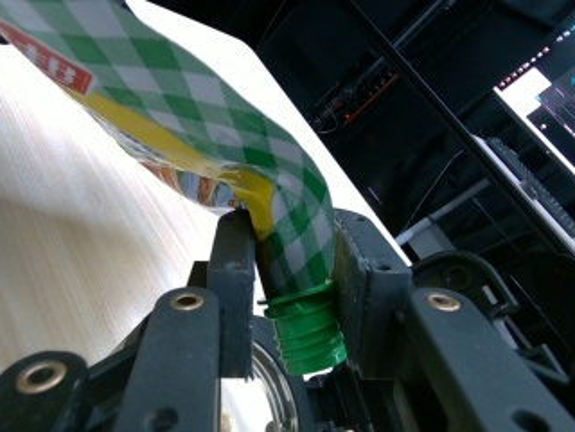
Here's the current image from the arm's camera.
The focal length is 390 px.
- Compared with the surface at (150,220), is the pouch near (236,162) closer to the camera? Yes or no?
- Yes
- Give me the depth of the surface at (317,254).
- 9.6 cm from the camera.
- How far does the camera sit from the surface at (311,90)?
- About 162.6 cm from the camera.
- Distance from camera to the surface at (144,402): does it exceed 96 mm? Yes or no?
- No
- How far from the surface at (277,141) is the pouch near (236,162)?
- About 1.2 cm apart.
